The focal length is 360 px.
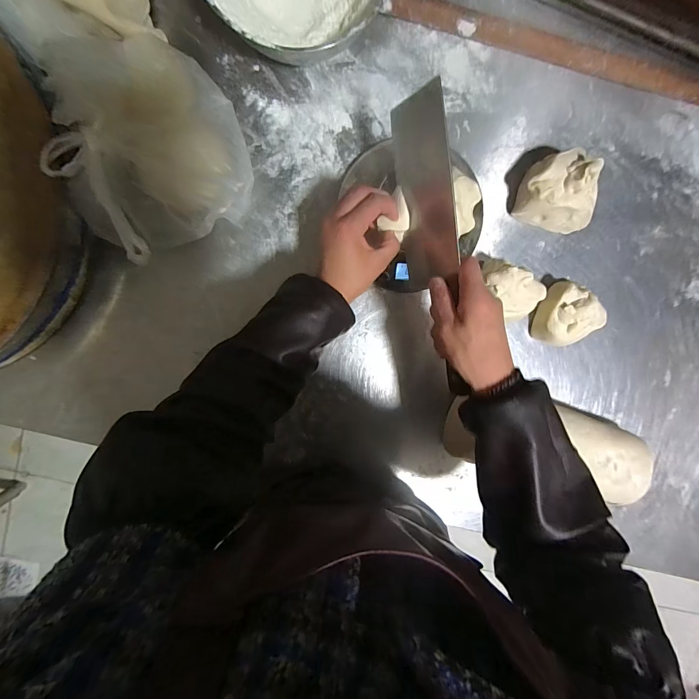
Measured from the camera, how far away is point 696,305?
532 millimetres

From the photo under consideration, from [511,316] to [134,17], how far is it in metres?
0.563

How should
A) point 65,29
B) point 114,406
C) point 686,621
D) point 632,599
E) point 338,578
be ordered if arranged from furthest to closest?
point 686,621, point 114,406, point 65,29, point 632,599, point 338,578

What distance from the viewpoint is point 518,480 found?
0.321m

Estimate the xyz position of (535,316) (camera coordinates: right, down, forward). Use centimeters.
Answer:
(26.6, -4.7, 51.0)

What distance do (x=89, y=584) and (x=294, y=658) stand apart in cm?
11.5

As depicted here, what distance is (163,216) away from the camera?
403mm

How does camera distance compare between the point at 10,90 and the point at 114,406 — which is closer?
the point at 10,90

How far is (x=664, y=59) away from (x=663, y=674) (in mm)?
650

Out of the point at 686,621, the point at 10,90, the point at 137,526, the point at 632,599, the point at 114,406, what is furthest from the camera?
the point at 686,621

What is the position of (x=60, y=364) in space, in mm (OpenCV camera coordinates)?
(-390, 21, 481)

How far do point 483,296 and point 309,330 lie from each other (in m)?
0.172

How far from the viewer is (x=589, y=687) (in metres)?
0.207

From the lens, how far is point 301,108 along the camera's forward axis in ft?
1.483

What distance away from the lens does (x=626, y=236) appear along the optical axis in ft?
1.670

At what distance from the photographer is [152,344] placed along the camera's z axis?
19.12 inches

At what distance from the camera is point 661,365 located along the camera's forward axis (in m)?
0.543

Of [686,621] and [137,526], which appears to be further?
[686,621]

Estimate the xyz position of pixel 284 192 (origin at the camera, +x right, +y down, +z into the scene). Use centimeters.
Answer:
(-8.6, -20.6, 46.8)

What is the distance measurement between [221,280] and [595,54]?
0.551 meters

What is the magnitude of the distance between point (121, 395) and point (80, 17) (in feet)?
1.412

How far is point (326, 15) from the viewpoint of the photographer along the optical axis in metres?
0.411
